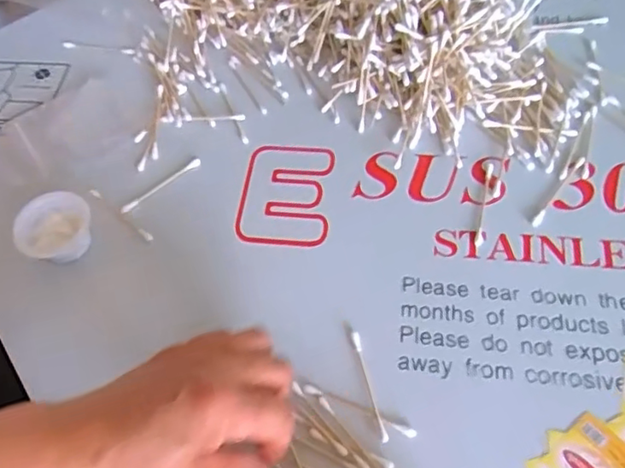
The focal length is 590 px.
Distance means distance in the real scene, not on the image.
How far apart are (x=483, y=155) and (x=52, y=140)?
350 mm

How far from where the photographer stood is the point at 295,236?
1.446 feet

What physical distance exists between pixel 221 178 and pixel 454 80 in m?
0.199

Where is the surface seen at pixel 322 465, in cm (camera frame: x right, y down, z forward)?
(0.6, 13.8, 35.3)

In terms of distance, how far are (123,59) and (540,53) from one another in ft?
1.218

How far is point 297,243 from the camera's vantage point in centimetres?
43.7

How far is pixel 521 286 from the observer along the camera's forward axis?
403 mm

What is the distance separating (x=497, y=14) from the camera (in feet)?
1.520

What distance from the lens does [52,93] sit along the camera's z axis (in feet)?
1.746

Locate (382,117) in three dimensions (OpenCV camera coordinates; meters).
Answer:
(0.058, -0.095, 0.485)

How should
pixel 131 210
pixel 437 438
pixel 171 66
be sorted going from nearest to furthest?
pixel 437 438, pixel 131 210, pixel 171 66

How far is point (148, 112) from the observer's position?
507mm

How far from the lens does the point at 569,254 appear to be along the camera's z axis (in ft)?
1.357

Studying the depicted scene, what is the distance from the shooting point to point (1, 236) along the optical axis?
17.85 inches

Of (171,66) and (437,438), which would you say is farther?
(171,66)

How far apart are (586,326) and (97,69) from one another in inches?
18.08

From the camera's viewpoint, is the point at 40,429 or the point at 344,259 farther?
the point at 344,259

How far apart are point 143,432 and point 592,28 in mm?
489

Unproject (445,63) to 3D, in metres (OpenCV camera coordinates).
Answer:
(0.102, -0.131, 0.454)

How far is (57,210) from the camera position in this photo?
1.438 ft

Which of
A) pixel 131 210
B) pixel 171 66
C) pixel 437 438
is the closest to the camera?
pixel 437 438

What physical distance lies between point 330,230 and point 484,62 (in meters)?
0.182

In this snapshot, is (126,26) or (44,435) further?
(126,26)
